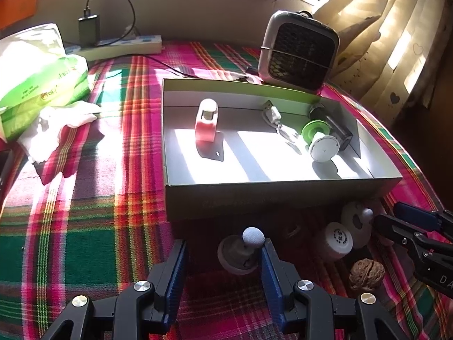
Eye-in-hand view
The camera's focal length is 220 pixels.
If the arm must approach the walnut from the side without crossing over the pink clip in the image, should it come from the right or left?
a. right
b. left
a. right
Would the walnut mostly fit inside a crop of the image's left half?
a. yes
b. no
b. no
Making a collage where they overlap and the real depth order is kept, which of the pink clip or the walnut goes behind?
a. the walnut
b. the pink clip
b. the pink clip
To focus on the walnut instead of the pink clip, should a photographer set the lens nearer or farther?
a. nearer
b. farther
a. nearer
